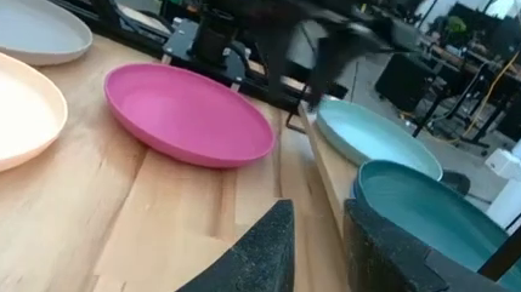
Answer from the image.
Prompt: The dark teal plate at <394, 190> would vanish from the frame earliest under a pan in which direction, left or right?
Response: left

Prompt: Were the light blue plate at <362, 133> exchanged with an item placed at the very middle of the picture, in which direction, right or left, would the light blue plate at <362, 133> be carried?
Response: left

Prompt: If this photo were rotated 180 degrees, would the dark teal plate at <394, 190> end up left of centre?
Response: yes

